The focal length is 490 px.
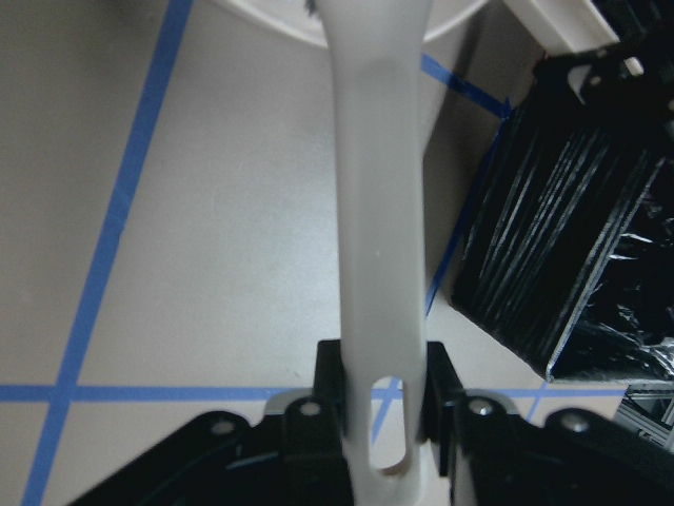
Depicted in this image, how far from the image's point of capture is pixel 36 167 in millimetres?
216

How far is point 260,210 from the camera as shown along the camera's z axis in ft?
0.924

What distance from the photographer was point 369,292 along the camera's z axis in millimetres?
132

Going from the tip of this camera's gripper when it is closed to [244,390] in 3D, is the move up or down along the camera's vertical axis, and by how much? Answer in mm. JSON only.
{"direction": "down", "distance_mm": 52}

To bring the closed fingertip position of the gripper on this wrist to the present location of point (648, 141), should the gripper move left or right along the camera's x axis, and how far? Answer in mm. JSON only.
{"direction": "right", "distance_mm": 114}

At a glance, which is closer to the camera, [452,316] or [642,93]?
[642,93]

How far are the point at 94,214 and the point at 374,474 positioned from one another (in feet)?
0.594

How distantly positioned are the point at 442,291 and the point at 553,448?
289 millimetres

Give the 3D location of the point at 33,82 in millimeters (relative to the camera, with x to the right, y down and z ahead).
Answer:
(-131, -71, 205)

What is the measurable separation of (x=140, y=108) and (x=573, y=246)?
264 mm

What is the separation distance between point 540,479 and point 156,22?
231 mm

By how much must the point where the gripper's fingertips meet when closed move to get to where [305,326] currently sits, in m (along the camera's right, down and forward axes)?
(-0.038, 0.011, 0.170)

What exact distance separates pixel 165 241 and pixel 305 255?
0.086 metres

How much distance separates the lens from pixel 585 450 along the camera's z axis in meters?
0.097

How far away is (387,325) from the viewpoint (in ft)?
0.432

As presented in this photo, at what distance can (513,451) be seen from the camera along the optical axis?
0.095 m

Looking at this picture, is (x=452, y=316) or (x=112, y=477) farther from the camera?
(x=452, y=316)

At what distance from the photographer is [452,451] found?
11.3cm

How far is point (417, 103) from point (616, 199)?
219 millimetres

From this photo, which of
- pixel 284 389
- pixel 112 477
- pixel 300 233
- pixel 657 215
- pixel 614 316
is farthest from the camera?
pixel 614 316

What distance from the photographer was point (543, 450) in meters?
0.103

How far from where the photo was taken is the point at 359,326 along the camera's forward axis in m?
0.132

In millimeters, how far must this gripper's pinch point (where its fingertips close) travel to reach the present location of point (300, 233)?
155

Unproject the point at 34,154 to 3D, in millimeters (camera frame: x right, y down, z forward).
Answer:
(-136, -42, 214)

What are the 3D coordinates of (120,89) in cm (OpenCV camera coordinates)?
(-10.2, -7.4, 22.3)

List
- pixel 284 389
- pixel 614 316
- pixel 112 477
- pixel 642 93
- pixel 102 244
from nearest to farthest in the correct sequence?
1. pixel 112 477
2. pixel 642 93
3. pixel 102 244
4. pixel 284 389
5. pixel 614 316

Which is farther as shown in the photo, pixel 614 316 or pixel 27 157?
pixel 614 316
